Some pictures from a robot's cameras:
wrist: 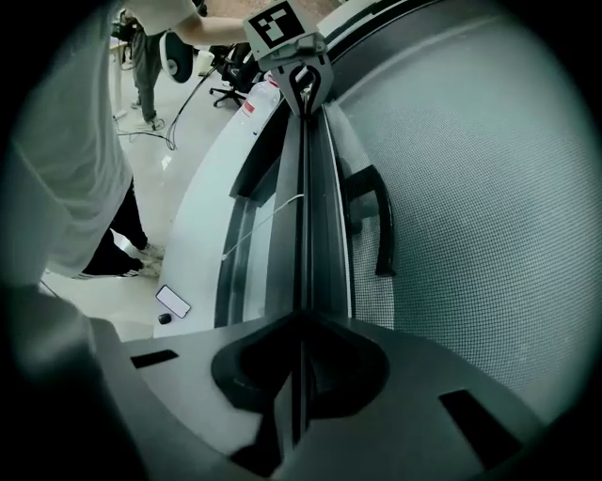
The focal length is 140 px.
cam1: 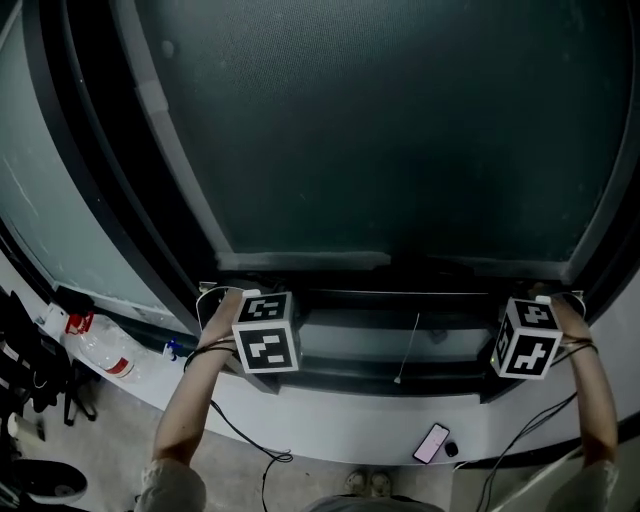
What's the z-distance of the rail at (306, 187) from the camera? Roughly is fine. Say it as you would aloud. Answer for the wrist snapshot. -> Sixteen centimetres
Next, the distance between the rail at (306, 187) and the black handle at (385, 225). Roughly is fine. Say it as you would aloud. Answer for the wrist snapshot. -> Nine centimetres
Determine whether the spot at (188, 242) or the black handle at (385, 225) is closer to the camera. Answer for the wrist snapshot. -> The black handle at (385, 225)
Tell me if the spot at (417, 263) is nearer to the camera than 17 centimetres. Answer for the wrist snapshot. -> Yes
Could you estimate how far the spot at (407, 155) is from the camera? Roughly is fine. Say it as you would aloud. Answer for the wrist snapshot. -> Fifteen centimetres
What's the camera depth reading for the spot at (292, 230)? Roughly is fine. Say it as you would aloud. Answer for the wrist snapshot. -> Fourteen centimetres
